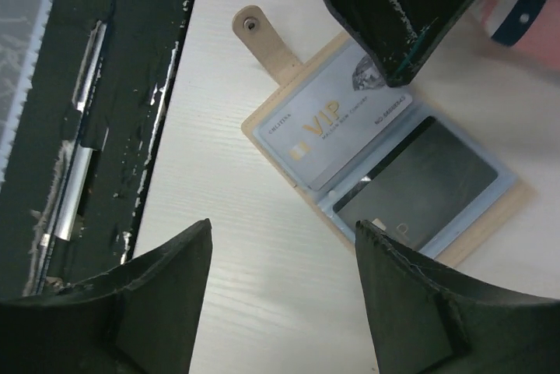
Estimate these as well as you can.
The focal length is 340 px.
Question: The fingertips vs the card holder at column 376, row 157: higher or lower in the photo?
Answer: Lower.

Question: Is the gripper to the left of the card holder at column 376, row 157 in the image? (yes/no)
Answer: Yes.

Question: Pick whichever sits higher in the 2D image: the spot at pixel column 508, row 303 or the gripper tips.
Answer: The gripper tips.

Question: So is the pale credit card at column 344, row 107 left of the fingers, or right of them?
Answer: Right.

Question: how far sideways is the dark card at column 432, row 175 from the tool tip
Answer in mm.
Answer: 91 mm to the right.

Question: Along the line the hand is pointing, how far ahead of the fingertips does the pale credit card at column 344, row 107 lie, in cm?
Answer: 9.5 cm.

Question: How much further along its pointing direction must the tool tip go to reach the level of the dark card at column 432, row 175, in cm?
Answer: 5.4 cm.

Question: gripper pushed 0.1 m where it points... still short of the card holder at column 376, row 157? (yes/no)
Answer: No.

